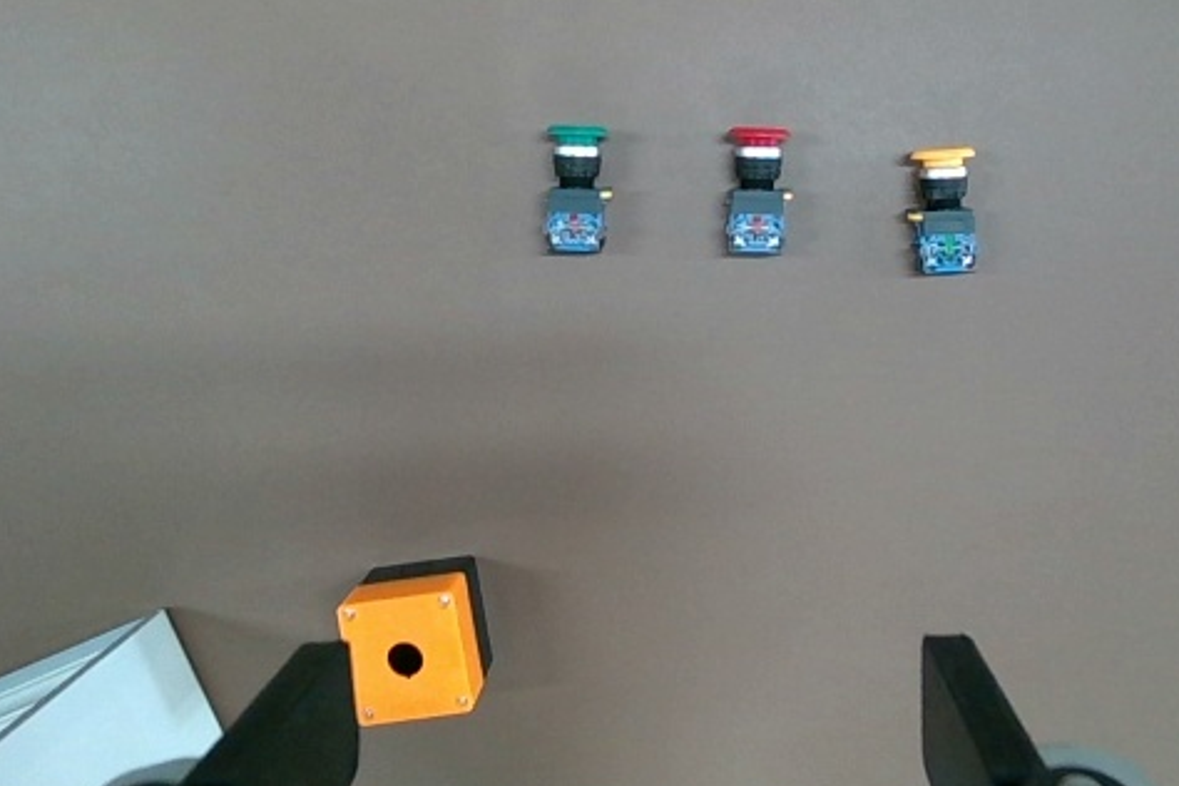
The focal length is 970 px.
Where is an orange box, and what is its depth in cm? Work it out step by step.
Position in the image: (411, 623)
Opposite edges: (404, 566), (426, 717)
Apparent size = sqrt((426 - 404)^2 + (717 - 566)^2) = 153 px
Actual size ≈ 9.4 cm
Depth = focal length * actual size / apparent size = 970 * 9.4 / 153 = 59.6 cm
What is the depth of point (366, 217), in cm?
61.5
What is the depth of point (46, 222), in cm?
61.2
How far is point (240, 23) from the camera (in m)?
0.60
